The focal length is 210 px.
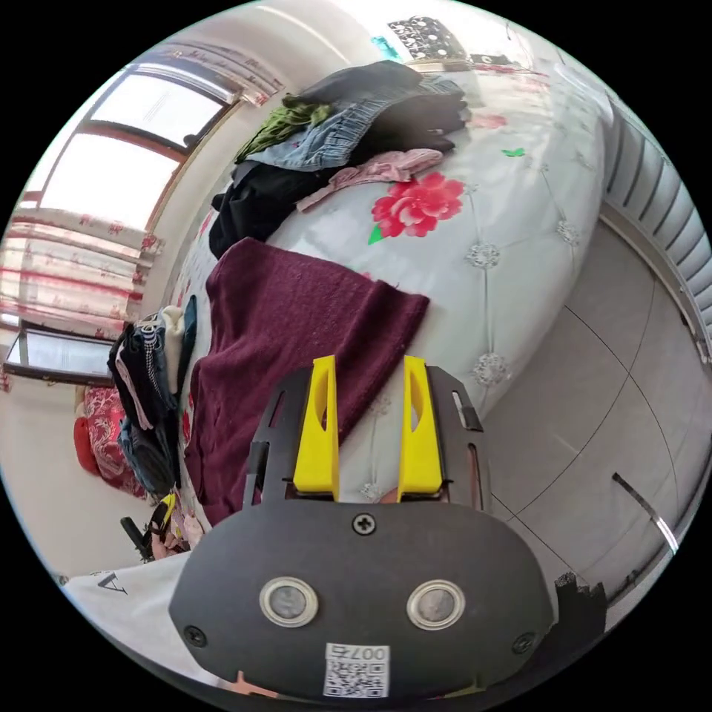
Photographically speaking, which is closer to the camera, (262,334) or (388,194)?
(388,194)

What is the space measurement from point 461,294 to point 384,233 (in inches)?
6.53

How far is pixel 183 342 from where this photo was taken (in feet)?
2.396

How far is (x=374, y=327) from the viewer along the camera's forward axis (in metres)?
0.275

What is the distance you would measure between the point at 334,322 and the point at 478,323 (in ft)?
0.681

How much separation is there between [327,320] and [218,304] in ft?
1.228

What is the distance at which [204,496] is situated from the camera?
54.6 centimetres

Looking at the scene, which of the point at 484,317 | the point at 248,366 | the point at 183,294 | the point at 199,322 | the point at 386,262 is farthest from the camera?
the point at 183,294

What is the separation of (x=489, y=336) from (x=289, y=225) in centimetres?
51.8

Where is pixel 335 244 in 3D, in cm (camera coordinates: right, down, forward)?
(-4.2, -22.1, 35.1)

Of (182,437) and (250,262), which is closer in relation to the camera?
(250,262)

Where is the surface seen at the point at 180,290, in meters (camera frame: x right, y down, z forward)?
(-1.358, -0.550, 1.183)

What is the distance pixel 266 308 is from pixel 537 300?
0.473m

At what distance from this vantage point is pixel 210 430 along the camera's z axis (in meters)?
0.512

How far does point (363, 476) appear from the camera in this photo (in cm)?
27.1

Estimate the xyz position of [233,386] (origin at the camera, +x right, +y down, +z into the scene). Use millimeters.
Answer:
(-291, 57, 434)

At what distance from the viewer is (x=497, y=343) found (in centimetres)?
20.3

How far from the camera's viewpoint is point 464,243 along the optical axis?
226mm

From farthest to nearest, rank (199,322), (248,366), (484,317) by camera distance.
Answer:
(199,322) > (248,366) > (484,317)

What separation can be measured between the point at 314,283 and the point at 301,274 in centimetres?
4.9

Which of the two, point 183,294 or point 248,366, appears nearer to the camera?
point 248,366

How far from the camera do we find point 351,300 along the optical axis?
311mm

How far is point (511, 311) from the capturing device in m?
0.194
